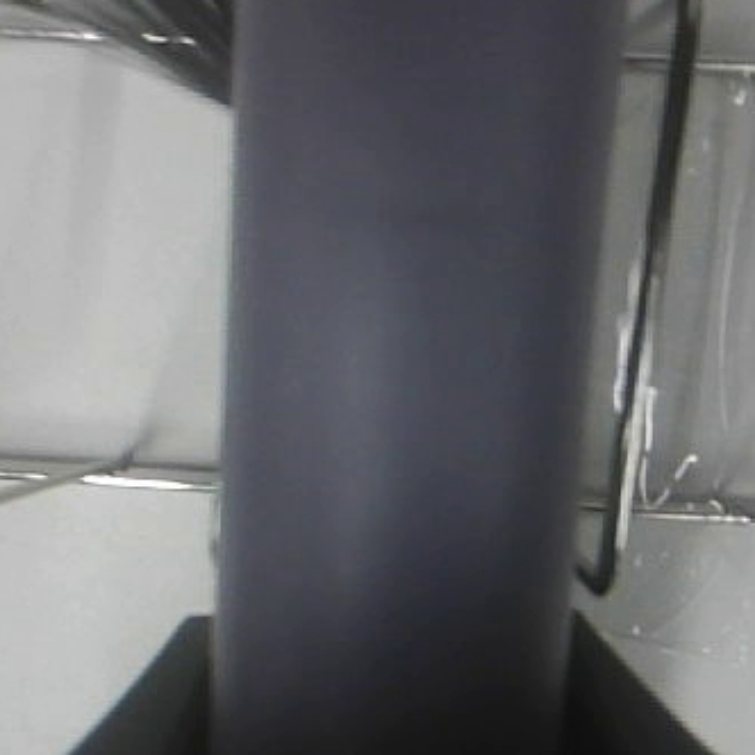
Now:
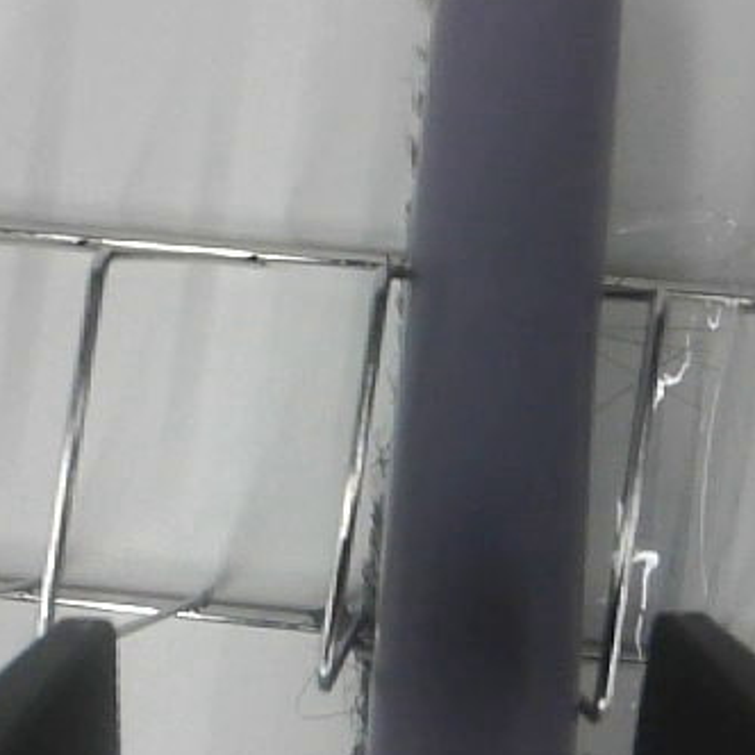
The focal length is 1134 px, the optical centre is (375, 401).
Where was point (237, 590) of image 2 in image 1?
[163, 448]
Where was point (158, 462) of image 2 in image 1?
[62, 301]
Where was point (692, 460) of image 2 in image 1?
[710, 271]
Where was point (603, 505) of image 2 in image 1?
[603, 331]
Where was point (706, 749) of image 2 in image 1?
on the gripper
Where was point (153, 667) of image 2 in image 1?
[73, 545]
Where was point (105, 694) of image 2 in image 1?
on the gripper
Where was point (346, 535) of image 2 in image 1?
hidden
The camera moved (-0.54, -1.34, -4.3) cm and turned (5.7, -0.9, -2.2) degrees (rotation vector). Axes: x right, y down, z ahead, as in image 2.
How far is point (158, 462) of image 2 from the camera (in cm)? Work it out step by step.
In image 1: (62, 301)
Lens distortion: small
With the camera's turn undone = (62, 301) rotated by (-5.7, 0.9, 2.2) degrees = (84, 403)
Disparity in x = 84 - 158 = -74 px
Pixels from centre = 84 - 375 = -291 px
Depth = (focal length * move right - pixels from centre * move ahead) / disparity = (1134 * (-0.54) - (-291) * (-4.3)) / (-74) = (-612.36 - 1251.3) / (-74) = -1863.66 / (-74) = 25.2 cm
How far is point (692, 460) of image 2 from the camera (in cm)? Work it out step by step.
In image 1: (710, 271)
Lens distortion: small
With the camera's turn undone = (710, 271) rotated by (-5.7, 0.9, 2.2) degrees = (730, 397)
Disparity in y = 397 - 460 = -63 px
Pixels from centre = 397 - 401 = -4 px
Depth = (focal length * move down - pixels from centre * move ahead) / disparity = (1134 * (-1.34) - (-4) * (-4.3)) / (-63) = (-1519.56 - 17.2) / (-63) = -1536.76 / (-63) = 24.4 cm
